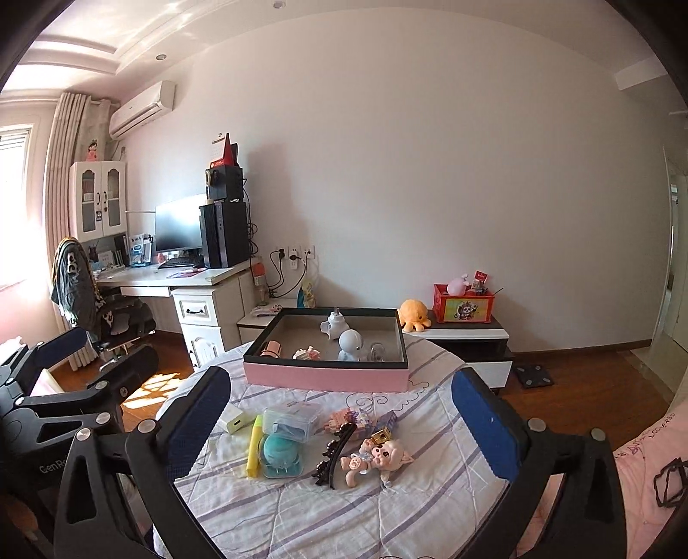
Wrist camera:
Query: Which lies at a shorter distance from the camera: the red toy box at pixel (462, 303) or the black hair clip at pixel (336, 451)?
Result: the black hair clip
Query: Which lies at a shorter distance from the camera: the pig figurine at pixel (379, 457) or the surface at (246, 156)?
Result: the pig figurine at pixel (379, 457)
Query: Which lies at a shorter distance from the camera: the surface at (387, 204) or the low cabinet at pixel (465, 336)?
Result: the low cabinet at pixel (465, 336)
